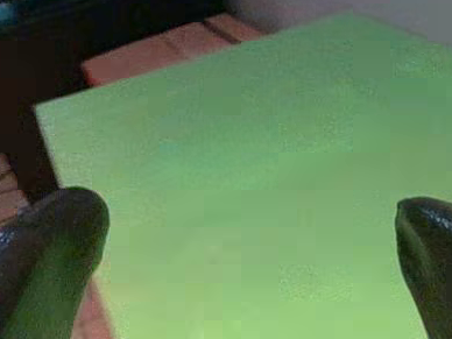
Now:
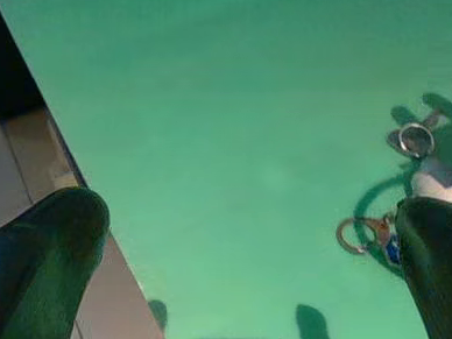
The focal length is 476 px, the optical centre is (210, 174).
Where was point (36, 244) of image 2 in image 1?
on the gripper
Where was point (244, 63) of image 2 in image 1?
[302, 239]
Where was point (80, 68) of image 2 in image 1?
[136, 242]
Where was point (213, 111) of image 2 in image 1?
[272, 299]
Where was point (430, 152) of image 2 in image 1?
out of view
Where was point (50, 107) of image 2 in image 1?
[104, 289]
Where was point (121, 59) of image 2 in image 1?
[176, 233]
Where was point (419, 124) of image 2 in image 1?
out of view
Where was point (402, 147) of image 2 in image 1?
out of view
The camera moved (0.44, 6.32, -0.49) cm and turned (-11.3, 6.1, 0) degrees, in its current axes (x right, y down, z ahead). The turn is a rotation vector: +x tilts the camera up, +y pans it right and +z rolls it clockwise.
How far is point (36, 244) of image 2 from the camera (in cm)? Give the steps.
Same point in image 1: it moves with the camera, so can't triangulate
Depth by eye ≈ 7.5 cm
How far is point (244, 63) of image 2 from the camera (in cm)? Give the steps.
Same point in image 1: (302, 239)
Lens distortion: small
Corrected for the turn = (302, 239) rotated by (11.3, -6.1, 0) degrees = (250, 144)
Parallax in y = 144 - 63 = 81 px
Pixels from centre = 144 - 174 = -30 px
Depth = (focal length × move down - pixels from centre × move ahead) / parallax = (476 × 6.32 - (-30) × (-0.49)) / 81 = (3008.32 - 14.7) / 81 = 2993.62 / 81 = 37.0 cm
